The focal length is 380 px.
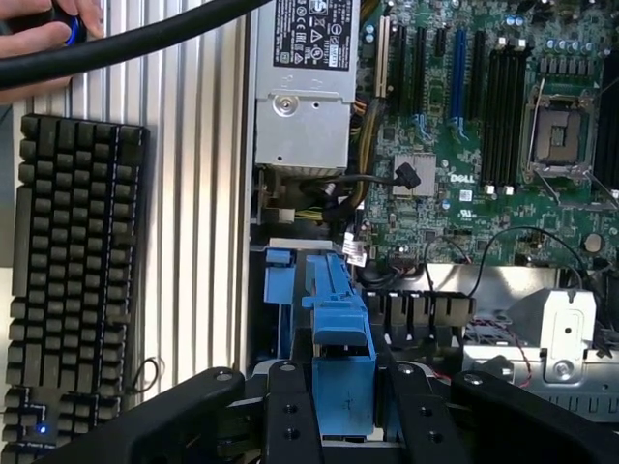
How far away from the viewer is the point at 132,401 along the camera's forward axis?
1.450ft

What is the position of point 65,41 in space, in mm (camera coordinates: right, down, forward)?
(-239, -191, 368)

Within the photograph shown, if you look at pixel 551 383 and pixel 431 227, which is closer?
pixel 551 383

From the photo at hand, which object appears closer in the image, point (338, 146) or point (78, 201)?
point (338, 146)

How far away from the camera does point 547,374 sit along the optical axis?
0.349 m

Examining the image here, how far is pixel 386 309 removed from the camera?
1.152 ft

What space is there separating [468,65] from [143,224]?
0.394m

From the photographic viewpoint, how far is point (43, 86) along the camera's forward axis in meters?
0.402

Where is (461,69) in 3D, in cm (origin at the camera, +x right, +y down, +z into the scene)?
(16.1, -17.6, 39.7)

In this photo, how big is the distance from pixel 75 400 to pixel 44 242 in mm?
178

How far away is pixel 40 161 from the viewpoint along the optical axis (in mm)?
390

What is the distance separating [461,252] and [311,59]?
0.265 metres

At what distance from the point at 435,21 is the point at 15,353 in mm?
576

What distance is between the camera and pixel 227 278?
436 mm

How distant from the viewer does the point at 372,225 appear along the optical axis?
417 millimetres

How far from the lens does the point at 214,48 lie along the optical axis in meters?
0.416

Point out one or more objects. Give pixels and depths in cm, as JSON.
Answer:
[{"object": "disk", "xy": [343, 329], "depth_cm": 11.6}, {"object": "keyboard", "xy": [73, 280], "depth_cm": 40.2}]

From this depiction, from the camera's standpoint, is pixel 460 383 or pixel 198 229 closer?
pixel 460 383
